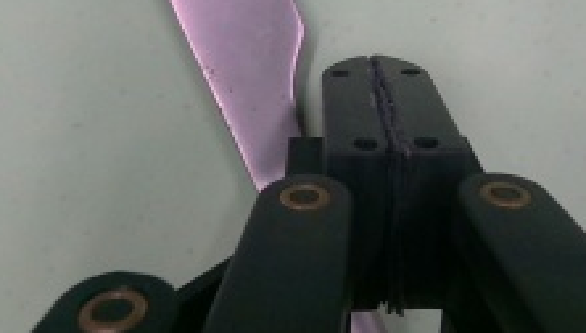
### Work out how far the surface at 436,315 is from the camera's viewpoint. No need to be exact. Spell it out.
One hundred five millimetres.

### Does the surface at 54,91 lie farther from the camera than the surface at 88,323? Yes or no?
Yes.

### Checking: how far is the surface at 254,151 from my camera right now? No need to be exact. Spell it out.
One hundred six millimetres.

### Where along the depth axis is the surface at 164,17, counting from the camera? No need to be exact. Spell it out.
One hundred fifteen millimetres.

